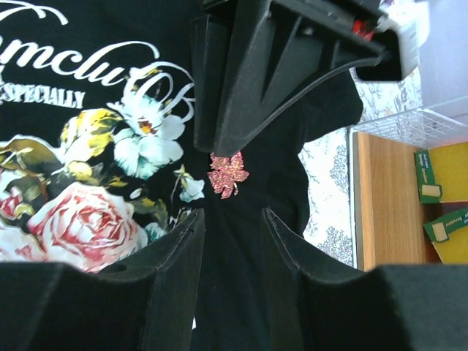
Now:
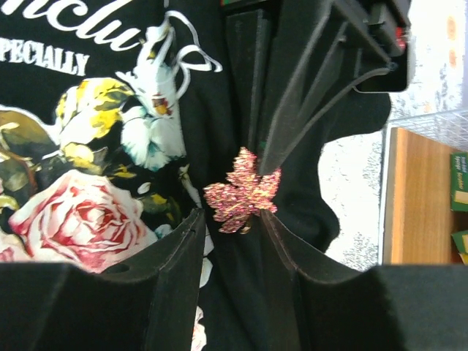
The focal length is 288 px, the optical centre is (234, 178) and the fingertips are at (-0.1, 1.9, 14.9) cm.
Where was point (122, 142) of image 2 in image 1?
[115, 159]
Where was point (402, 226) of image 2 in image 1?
[371, 218]
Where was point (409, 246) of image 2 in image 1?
[381, 237]
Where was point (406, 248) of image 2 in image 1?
[377, 238]
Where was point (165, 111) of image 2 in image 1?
[149, 130]
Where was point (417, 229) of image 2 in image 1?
[387, 222]
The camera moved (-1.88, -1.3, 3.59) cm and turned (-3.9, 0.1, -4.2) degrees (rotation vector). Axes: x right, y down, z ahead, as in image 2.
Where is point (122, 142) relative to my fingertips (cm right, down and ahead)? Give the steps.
Same point in image 1: (115, 159)
Lens distortion: small
Without the rotation = (115, 159) rotated by (3.9, -0.1, 4.2) degrees = (116, 130)
Shift in y = 130 - 142 = -12 px
Pixels from centre = 130 - 178 = -48 px
Depth = (focal length * move down - pixels from centre * move ahead) / shift = (288 * (-1.3) - (-48) * 3.59) / (-12) = (-374.4 - (-172.32)) / (-12) = -202.08 / (-12) = 16.8 cm
Right of the camera = (x - centre x) * depth / focal length = (122 - 234) * 16.8 / 288 = -6.5 cm
Down from the camera = (y - centre y) * depth / focal length = (142 - 178) * 16.8 / 288 = -2.1 cm
Offset = (right, down, depth) - fingertips = (-6.5, -2.1, 16.8) - (-0.1, 1.9, 14.9) = (-6.4, -4.0, 1.9) cm
Between the fingers? no
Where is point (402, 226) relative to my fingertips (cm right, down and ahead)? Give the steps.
Same point in image 1: (371, 218)
Lens distortion: small
Without the rotation = (371, 218) rotated by (3.9, -0.1, 4.2) degrees = (367, 208)
Shift in x = 367 - 402 = -35 px
Pixels from centre = 367 - 234 = 133 px
Depth = (focal length * move right - pixels from centre * move ahead) / shift = (288 * (-1.88) - 133 * 3.59) / (-35) = (-541.44 - 477.47) / (-35) = -1018.91 / (-35) = 29.1 cm
Right of the camera: about 17.2 cm
Down from the camera: about 4.8 cm
Offset = (right, down, depth) - fingertips = (17.2, 4.8, 29.1) - (-0.1, 1.9, 14.9) = (17.3, 2.9, 14.2) cm
Between the fingers? no
